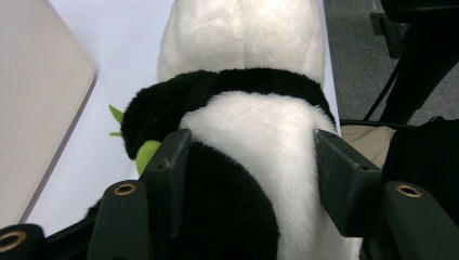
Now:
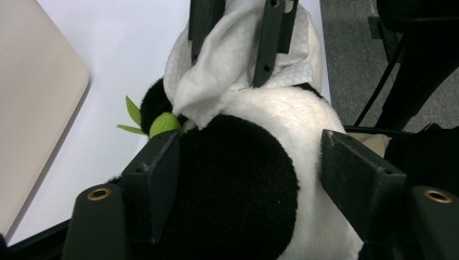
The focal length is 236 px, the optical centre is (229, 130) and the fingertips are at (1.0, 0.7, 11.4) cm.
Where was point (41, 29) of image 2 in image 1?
[50, 24]
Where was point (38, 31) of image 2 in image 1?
[47, 26]
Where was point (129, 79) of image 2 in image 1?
[132, 74]
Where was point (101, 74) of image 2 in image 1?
[105, 69]
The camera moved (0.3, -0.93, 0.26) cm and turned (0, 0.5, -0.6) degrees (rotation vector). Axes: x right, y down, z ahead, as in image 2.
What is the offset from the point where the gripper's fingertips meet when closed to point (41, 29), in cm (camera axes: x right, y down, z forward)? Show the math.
In image 1: (50, 24)
Lens distortion: small
With the camera's turn undone = (50, 24) rotated by (0, -0.5, 0.6) degrees = (48, 21)
Shift in y = 21 - 29 = -8 px, too small to triangulate
Estimated depth ≈ 21.6 cm
Right of the camera ≈ -17.4 cm
Down from the camera ≈ -9.3 cm
From the fingertips = (right, down, depth) - fingertips = (-17.4, -9.3, 21.6) - (1.0, 0.7, 11.4) = (-18.4, -10.0, 10.2) cm
Between the fingers? no
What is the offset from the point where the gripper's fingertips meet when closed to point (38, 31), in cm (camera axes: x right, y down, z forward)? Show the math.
In image 1: (47, 26)
Lens distortion: small
With the camera's turn undone = (47, 26) rotated by (0, -0.5, 0.6) degrees = (45, 23)
Shift in y = 23 - 31 = -8 px, too small to triangulate
Estimated depth ≈ 21.3 cm
Right of the camera ≈ -17.5 cm
Down from the camera ≈ -9.0 cm
From the fingertips = (right, down, depth) - fingertips = (-17.5, -9.0, 21.3) - (1.0, 0.7, 11.4) = (-18.5, -9.7, 9.9) cm
Between the fingers? no
